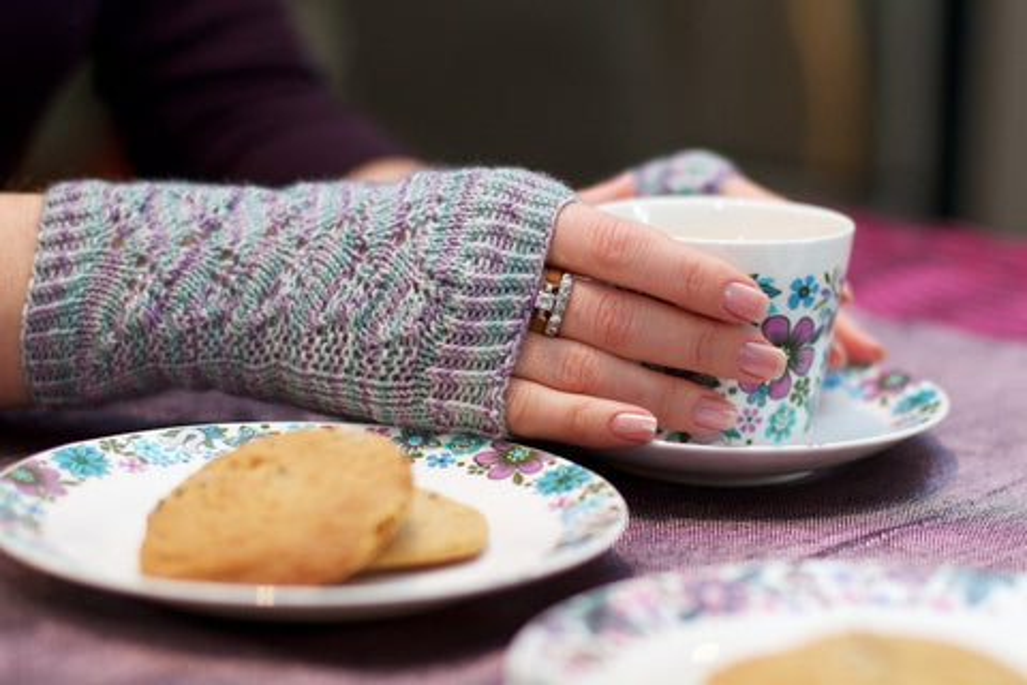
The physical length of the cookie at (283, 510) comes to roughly 7.6 cm.
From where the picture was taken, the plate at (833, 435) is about 69.8 cm away.
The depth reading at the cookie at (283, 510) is 52.9 cm.
